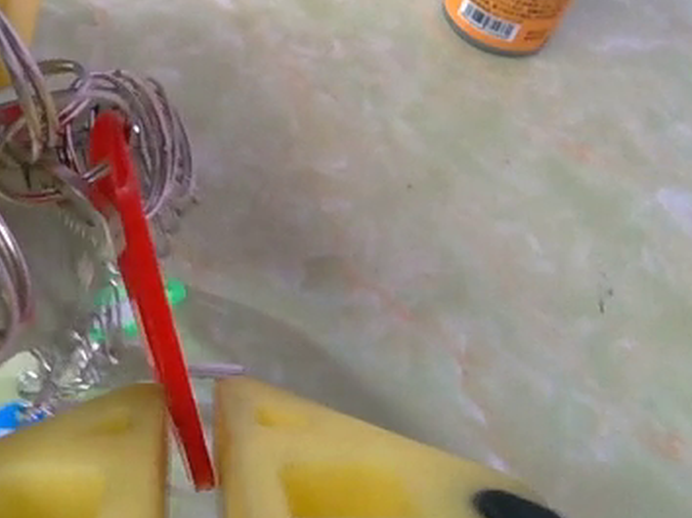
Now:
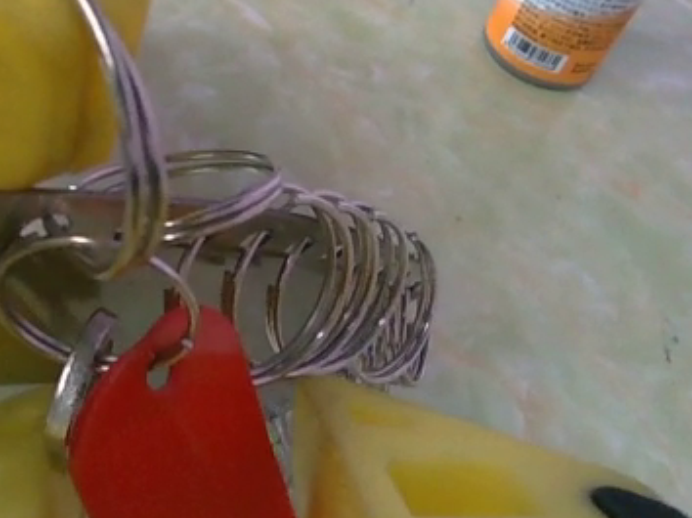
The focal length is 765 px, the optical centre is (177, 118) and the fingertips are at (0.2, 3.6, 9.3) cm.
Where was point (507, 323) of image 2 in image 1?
[451, 282]
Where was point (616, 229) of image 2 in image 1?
[562, 190]
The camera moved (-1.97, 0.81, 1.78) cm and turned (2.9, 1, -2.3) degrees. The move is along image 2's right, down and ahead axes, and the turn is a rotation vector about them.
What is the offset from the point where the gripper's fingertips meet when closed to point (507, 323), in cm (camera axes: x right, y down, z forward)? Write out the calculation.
In image 1: (451, 282)
Lens distortion: small
Without the rotation = (451, 282) rotated by (-2.9, -1, 2.3) degrees = (432, 333)
Parallax in x = 432 − 507 = -75 px
Pixels from centre = 432 − 177 = 255 px
Depth = (focal length × move right − pixels from centre × move ahead) ÷ parallax = (765 × (-1.97) − 255 × 1.78) ÷ (-75) = (-1507.05 − 453.9) ÷ (-75) = -1960.95 ÷ (-75) = 26.1 cm
Right of the camera ≈ 11.4 cm
Down from the camera ≈ 7.1 cm
From the fingertips = (right, down, depth) − fingertips = (11.4, 7.1, 26.1) − (0.2, 3.6, 9.3) = (11.2, 3.5, 16.8) cm
Is that point where the fingertips would close? no
